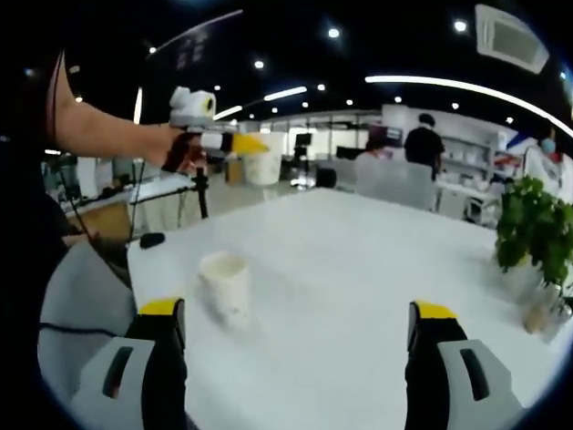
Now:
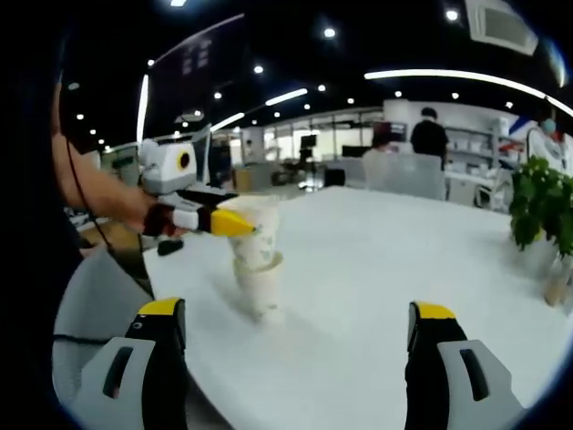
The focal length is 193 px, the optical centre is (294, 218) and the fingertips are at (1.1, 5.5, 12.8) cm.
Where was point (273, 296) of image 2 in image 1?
[237, 300]
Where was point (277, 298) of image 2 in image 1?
[242, 302]
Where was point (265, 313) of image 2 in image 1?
[228, 316]
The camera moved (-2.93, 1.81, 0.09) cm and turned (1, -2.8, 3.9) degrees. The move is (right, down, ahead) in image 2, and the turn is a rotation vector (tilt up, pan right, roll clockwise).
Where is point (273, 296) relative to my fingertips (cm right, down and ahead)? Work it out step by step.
In image 1: (237, 300)
Lens distortion: too large to triangulate
Estimated depth ≈ 25.1 cm
Right of the camera ≈ -2.8 cm
Down from the camera ≈ 10.8 cm
From the fingertips = (right, down, depth) − fingertips = (-2.8, 10.8, 25.1) − (1.1, 5.5, 12.8) = (-3.9, 5.3, 12.3) cm
Would the fingertips close on that exact spot? no
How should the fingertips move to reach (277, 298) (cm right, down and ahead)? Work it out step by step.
In image 1: (242, 302)
Lens distortion: too large to triangulate
Estimated depth ≈ 26.0 cm
Right of the camera ≈ -2.4 cm
Down from the camera ≈ 11.5 cm
From the fingertips = (right, down, depth) − fingertips = (-2.4, 11.5, 26.0) − (1.1, 5.5, 12.8) = (-3.5, 6.0, 13.2) cm
Would the fingertips close on that exact spot? no
